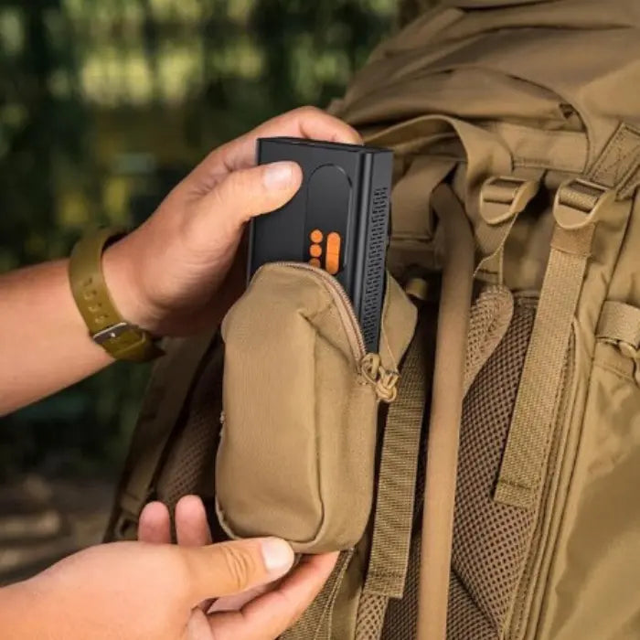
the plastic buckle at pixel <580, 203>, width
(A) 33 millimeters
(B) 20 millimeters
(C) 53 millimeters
A
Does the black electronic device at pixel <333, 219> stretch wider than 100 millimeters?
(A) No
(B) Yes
A
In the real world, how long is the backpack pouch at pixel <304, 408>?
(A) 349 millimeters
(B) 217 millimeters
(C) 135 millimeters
C
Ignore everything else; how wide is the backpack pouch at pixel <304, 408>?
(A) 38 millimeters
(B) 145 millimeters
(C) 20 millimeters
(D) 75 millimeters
D
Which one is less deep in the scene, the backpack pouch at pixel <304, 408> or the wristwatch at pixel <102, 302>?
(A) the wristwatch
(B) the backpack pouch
B
